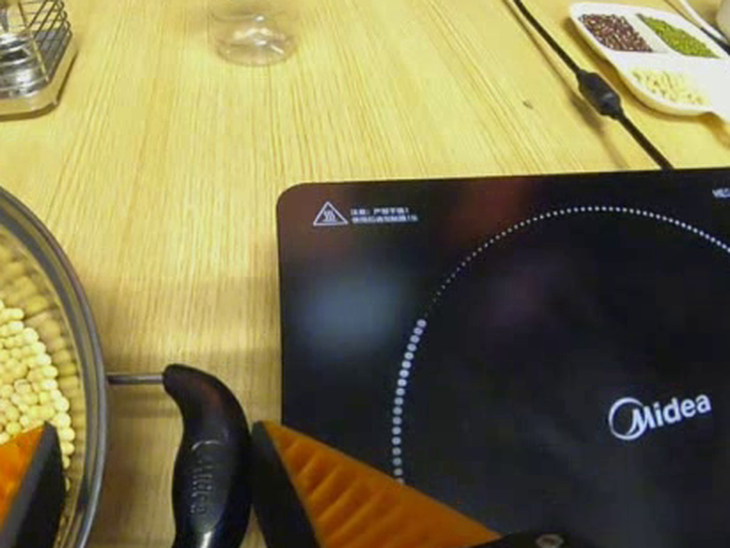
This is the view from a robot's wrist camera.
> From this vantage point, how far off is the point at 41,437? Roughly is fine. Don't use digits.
One hundred twenty-eight millimetres
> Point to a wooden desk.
181,142
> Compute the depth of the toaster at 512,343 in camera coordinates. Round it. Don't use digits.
Not in the image
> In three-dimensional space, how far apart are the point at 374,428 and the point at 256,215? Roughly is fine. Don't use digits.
One hundred fifty-four millimetres
